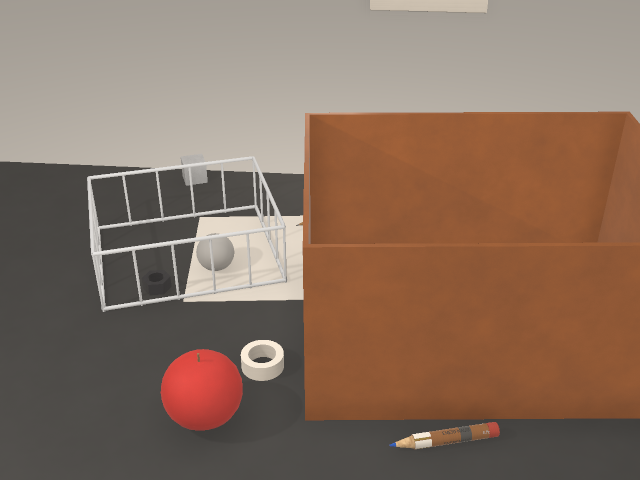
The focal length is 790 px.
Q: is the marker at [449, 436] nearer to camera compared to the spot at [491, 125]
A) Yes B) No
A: A
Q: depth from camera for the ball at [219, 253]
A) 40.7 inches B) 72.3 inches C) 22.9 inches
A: A
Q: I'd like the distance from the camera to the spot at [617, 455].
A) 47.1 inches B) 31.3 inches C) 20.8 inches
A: B
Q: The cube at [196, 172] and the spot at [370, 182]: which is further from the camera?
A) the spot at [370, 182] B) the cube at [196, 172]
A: B
